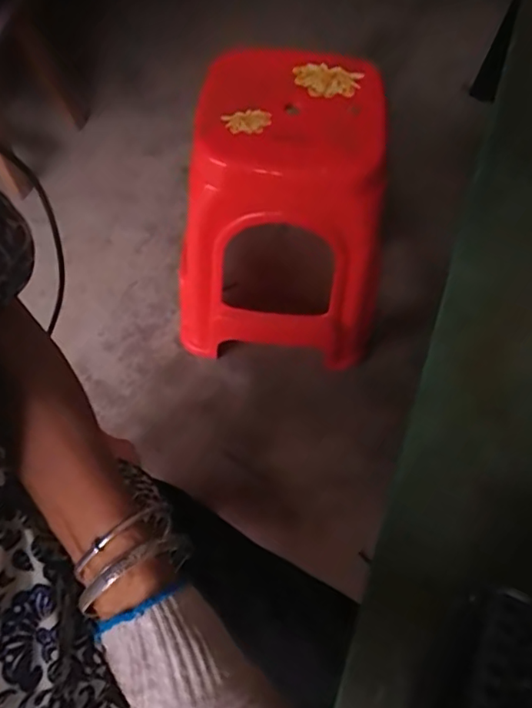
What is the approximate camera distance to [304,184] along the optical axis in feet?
2.75

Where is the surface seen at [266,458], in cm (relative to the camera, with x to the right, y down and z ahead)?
(0.1, 19.5, 105.9)

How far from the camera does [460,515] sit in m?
0.44

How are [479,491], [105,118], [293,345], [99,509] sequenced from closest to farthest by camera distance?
[99,509]
[479,491]
[293,345]
[105,118]

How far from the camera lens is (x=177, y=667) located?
0.25 metres

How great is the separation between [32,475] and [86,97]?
1.60 meters

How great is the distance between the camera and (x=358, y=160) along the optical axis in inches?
32.63

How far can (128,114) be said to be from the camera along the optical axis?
157.7 centimetres

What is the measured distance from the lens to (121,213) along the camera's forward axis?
1.41 metres

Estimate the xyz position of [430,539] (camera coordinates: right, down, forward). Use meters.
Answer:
(0.126, 0.142, 0.437)

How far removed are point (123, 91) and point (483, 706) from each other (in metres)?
1.67

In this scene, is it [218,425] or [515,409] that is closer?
[515,409]

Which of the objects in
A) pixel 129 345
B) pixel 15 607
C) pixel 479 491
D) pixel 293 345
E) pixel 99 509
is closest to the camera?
pixel 99 509

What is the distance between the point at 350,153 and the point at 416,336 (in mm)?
507

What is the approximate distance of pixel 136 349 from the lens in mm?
1187

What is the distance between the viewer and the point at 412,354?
1.20m

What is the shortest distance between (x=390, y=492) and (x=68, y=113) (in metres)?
1.43

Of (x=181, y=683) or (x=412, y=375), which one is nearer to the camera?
(x=181, y=683)

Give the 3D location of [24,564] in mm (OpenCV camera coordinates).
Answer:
(-151, 132, 357)

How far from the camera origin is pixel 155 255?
132.8 cm

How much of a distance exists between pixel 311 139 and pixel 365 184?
104 millimetres

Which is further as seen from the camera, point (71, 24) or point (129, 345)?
point (71, 24)

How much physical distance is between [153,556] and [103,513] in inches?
1.49
